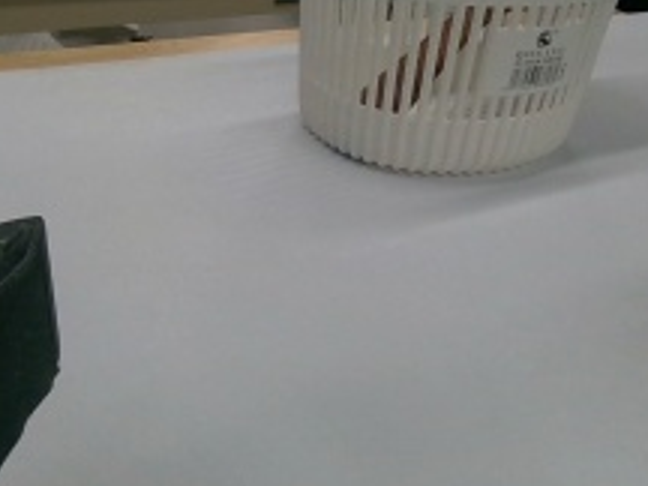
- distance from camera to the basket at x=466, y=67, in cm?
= 27.5
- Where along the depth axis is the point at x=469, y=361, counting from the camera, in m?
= 0.213
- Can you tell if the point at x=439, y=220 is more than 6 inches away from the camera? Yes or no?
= Yes.
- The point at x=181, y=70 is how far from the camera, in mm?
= 406
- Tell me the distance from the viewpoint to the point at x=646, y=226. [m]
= 0.290
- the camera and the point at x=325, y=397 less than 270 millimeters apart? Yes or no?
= Yes.
